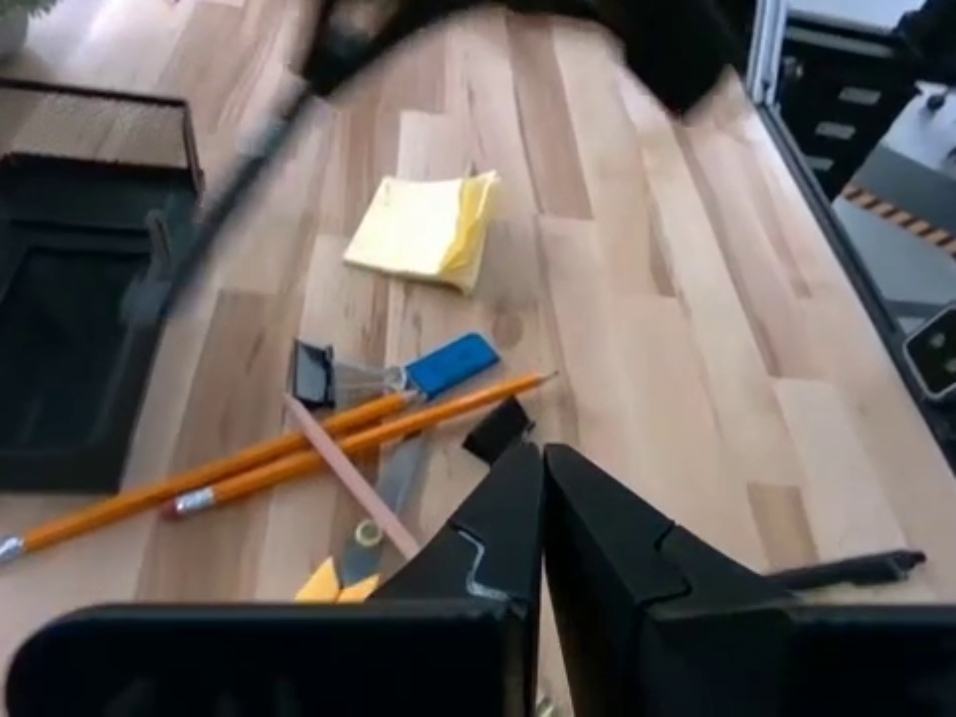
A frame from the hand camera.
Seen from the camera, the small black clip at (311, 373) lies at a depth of 300 mm.
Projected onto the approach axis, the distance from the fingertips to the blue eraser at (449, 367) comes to 204 mm.
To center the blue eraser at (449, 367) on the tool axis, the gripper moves 33 mm to the left and 55 mm down.
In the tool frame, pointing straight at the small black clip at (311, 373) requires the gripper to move down.
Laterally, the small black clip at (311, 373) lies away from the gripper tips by 96 mm to the left.
